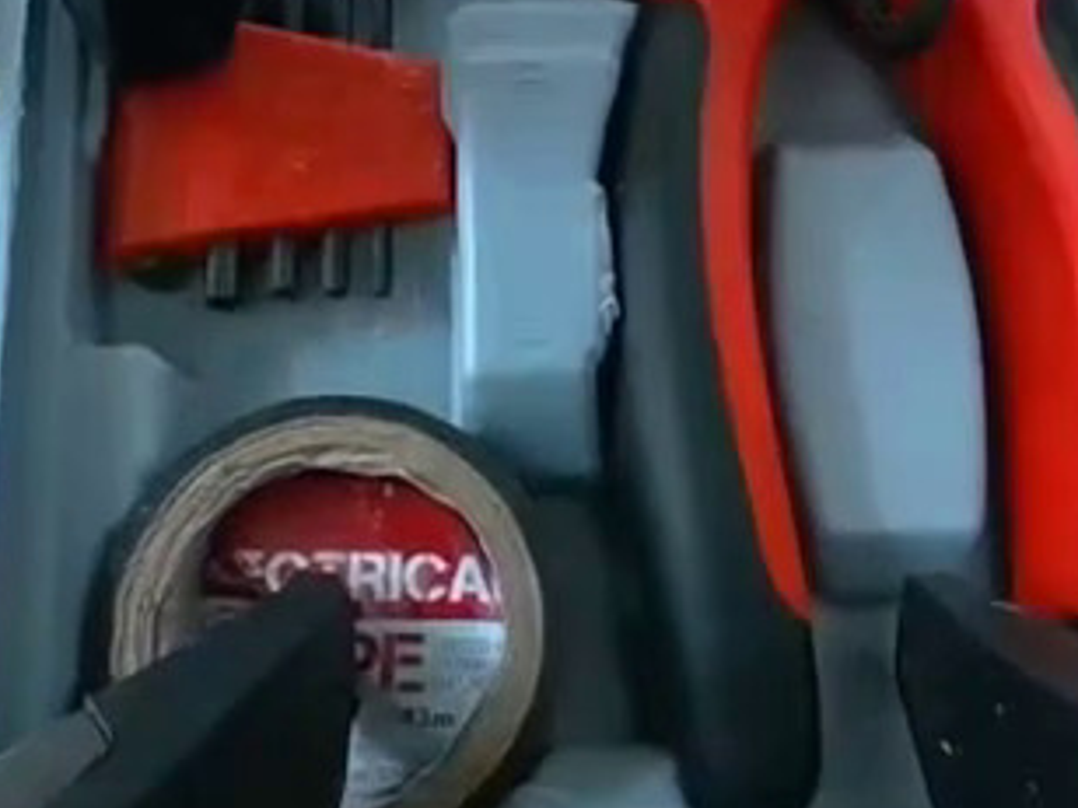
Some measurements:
Operator: Give an estimate of the overall length of the red hex-key holder. (in mm) Return JSON.
Robot: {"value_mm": 33}
Operator: What distance is there between the red hex-key holder at (278, 155) and the tape roll at (344, 613), in mm? Return JSON.
Robot: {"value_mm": 45}
